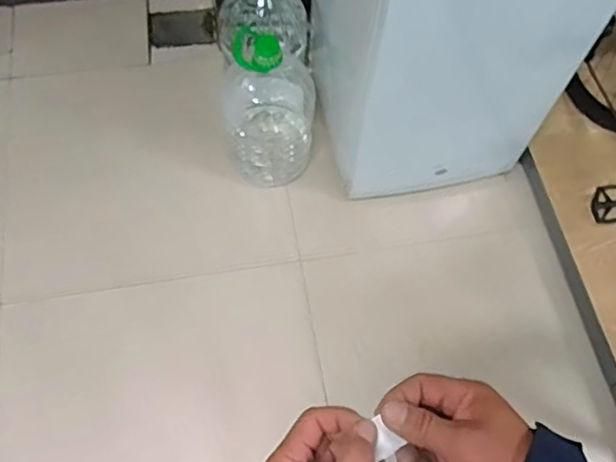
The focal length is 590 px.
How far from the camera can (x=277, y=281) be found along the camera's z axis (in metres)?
1.552

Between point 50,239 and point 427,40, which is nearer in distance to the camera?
point 427,40

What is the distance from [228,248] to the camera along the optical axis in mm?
1594

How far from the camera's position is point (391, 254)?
158.8 cm

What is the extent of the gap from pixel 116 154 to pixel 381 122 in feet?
2.533

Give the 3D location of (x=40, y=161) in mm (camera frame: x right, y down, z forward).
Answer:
(-753, -195, 1677)

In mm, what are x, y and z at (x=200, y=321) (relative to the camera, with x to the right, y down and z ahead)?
(-274, 231, 1512)

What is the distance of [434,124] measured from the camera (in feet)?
4.991

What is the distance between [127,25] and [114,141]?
348 millimetres

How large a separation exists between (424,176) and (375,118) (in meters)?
0.203

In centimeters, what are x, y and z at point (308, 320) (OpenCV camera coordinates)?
(0.1, 22.8, 151.8)

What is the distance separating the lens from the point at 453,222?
160.6 cm

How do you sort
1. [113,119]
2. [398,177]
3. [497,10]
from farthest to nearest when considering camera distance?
1. [113,119]
2. [398,177]
3. [497,10]

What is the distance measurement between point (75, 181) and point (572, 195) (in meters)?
1.361

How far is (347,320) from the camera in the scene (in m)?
1.529

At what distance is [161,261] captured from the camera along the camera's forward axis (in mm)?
1569

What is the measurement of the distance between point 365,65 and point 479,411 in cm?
118.8

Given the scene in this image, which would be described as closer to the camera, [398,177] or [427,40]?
[427,40]

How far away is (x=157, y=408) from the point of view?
1.430m

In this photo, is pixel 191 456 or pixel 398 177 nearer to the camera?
pixel 191 456

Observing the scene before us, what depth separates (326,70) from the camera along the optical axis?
64.70 inches

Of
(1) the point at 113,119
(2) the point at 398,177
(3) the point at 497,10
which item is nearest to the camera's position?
(3) the point at 497,10

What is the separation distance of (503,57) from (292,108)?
556mm
